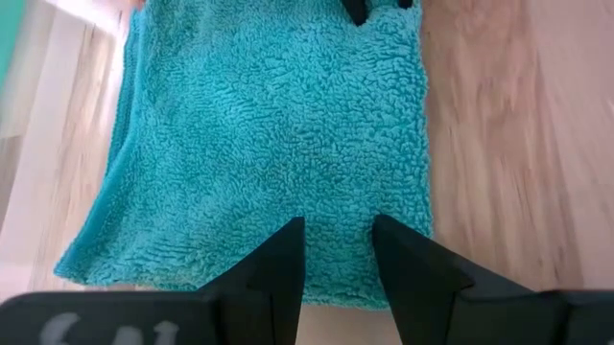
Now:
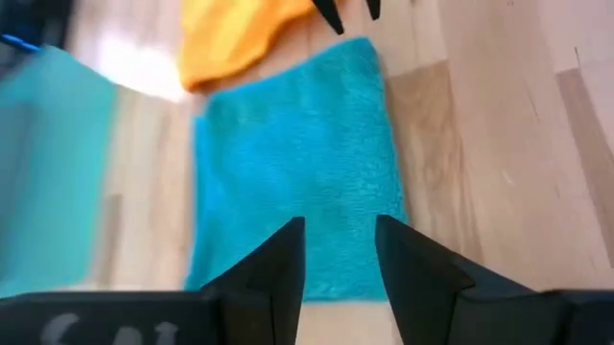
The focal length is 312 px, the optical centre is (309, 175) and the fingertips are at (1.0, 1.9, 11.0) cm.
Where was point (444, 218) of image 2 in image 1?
[510, 174]
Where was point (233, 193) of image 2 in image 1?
[170, 124]
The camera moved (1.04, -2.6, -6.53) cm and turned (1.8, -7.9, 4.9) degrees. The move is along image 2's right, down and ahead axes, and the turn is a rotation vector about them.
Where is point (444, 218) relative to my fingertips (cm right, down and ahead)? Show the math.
Match in image 1: (510, 174)
Lens distortion: small
Corrected for the turn = (510, 174) rotated by (-1.8, 7.9, -4.9) degrees = (577, 163)
Shift in x = 577 - 444 = 133 px
Pixels from centre = 577 - 309 = 268 px
Depth = (focal length * move right - pixels from centre * move ahead) / shift = (312 * 1.04 - 268 * (-6.53)) / 133 = (324.48 - (-1750.04)) / 133 = 2074.52 / 133 = 15.6 cm
Right of the camera = (x - centre x) * depth / focal length = (444 - 309) * 15.6 / 312 = 6.8 cm
Down from the camera = (y - centre y) * depth / focal length = (218 - 175) * 15.6 / 312 = 2.1 cm
Offset = (right, down, depth) - fingertips = (6.8, 2.1, 15.6) - (1.0, 1.9, 11.0) = (5.8, 0.2, 4.6) cm
Would closing now pinch that exact spot? no
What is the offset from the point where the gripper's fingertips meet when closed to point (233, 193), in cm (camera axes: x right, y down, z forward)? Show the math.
Match in image 1: (170, 124)
Lens distortion: small
Corrected for the turn = (170, 124) rotated by (-1.8, 7.9, -4.9) degrees = (216, 146)
Shift in y = 146 - 193 = -47 px
Pixels from centre = 146 - 175 = -29 px
Depth = (focal length * move down - pixels from centre * move ahead) / shift = (312 * (-2.6) - (-29) * (-6.53)) / (-47) = (-811.2 - 189.37) / (-47) = -1000.57 / (-47) = 21.3 cm
Right of the camera = (x - centre x) * depth / focal length = (233 - 309) * 21.3 / 312 = -5.2 cm
Down from the camera = (y - centre y) * depth / focal length = (193 - 175) * 21.3 / 312 = 1.2 cm
Offset = (right, down, depth) - fingertips = (-5.2, 1.2, 21.3) - (1.0, 1.9, 11.0) = (-6.2, -0.7, 10.3) cm
Would closing now pinch that exact spot? no
